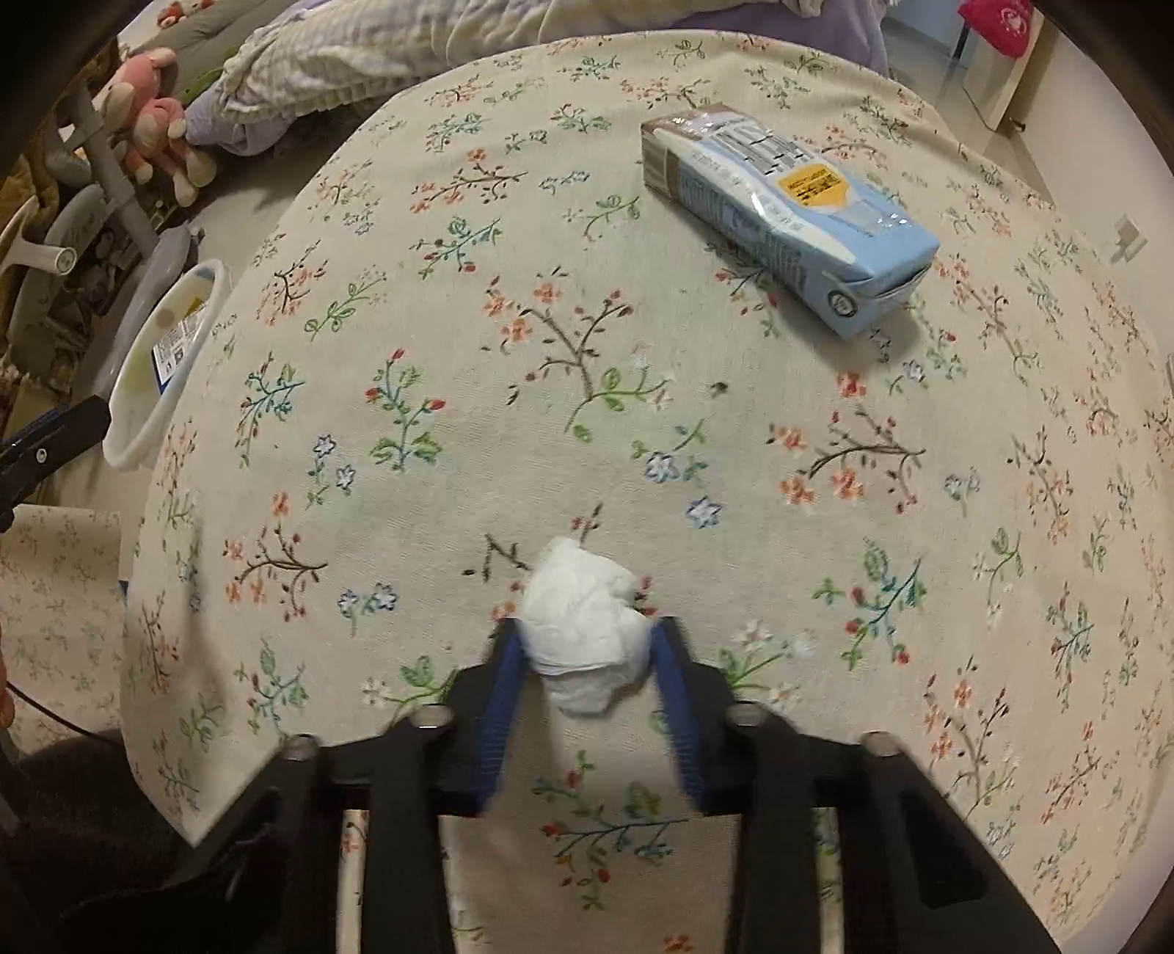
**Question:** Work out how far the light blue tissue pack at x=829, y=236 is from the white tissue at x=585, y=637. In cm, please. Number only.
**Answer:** 13.9

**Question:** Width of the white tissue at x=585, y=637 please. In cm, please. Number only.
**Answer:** 2.9

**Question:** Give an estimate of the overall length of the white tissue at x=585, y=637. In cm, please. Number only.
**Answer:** 4.9

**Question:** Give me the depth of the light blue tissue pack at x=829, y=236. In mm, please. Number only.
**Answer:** 107

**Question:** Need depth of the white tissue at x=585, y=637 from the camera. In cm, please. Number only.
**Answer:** 10.7

